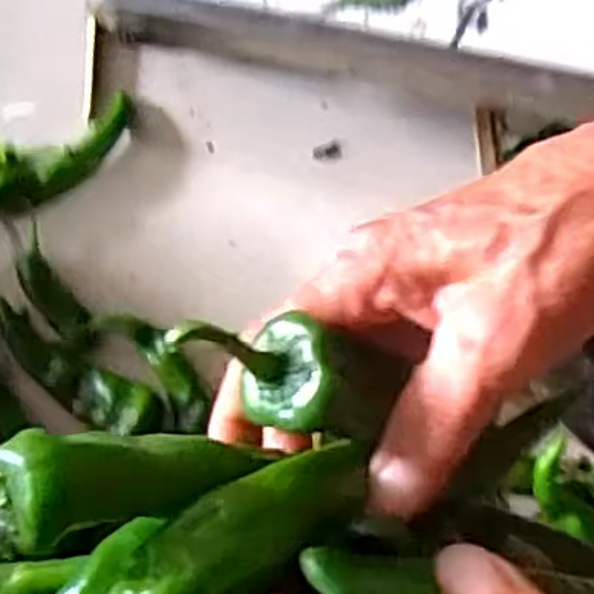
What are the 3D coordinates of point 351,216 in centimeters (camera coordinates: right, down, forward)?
(3.2, -4.8, 55.8)

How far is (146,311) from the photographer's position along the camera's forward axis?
54.4cm

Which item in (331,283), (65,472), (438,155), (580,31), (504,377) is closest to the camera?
(65,472)

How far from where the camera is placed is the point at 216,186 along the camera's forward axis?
0.567 m

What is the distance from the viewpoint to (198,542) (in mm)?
227

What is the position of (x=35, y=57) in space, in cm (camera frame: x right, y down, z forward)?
(-17.5, -16.1, 61.2)

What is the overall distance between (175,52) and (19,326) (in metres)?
0.195

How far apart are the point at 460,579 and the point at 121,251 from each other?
35.5 centimetres

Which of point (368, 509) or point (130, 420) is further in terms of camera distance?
point (130, 420)

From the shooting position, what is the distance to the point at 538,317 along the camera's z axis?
238mm

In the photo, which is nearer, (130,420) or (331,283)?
(331,283)

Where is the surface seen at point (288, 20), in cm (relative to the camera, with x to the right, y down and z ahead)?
(-0.4, -14.5, 48.8)

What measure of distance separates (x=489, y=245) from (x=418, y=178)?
1.028ft

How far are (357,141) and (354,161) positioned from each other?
0.013m

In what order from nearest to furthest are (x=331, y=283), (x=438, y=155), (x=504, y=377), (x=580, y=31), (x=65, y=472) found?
(x=65, y=472), (x=504, y=377), (x=331, y=283), (x=580, y=31), (x=438, y=155)

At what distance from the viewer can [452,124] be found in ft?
1.845

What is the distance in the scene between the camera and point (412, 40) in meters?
0.484

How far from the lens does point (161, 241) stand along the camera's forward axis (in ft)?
1.826

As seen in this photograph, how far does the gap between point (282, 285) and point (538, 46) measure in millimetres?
189

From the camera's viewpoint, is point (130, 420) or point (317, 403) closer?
point (317, 403)

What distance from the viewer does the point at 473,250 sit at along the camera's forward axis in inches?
9.87

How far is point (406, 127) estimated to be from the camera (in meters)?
0.567

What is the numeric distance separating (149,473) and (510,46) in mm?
337
